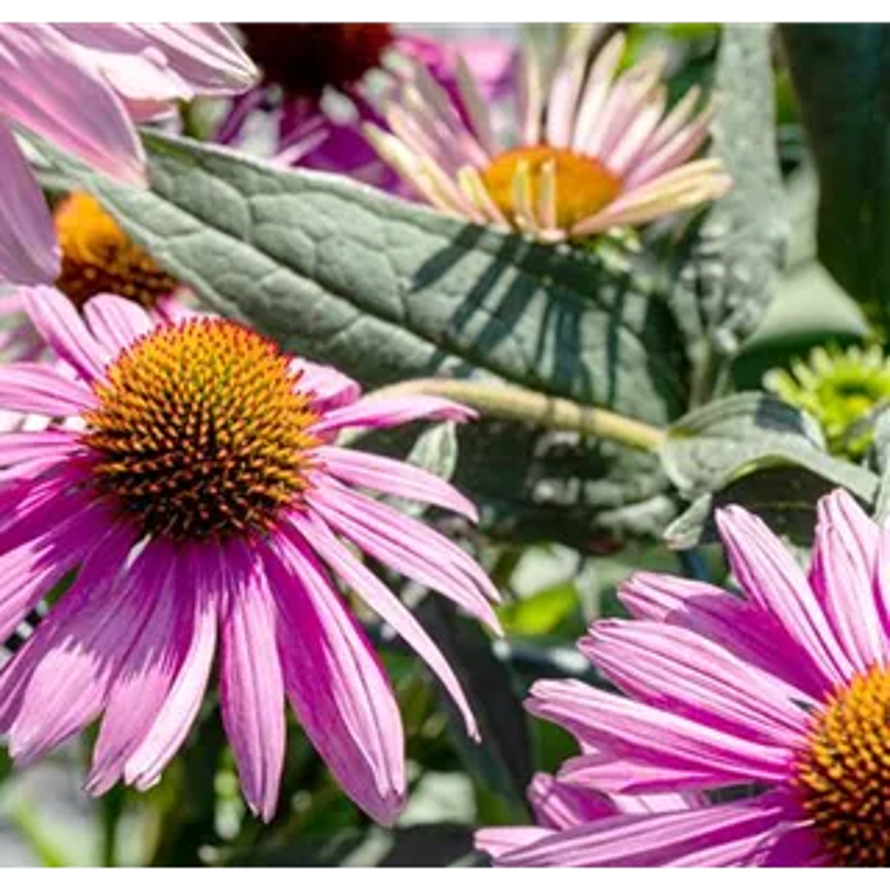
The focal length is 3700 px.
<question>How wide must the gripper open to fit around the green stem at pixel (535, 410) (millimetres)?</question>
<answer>5 millimetres.</answer>
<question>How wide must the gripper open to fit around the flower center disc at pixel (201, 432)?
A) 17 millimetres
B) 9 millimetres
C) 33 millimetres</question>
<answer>C</answer>
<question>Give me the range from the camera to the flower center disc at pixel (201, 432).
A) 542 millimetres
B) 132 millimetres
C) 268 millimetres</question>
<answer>A</answer>
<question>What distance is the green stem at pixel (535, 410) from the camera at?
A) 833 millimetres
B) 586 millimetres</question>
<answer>B</answer>
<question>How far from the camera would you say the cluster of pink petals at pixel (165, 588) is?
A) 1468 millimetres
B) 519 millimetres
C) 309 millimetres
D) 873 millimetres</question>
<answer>B</answer>
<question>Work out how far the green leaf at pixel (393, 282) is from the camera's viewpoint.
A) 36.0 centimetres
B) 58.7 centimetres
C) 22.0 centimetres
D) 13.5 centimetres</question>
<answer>B</answer>
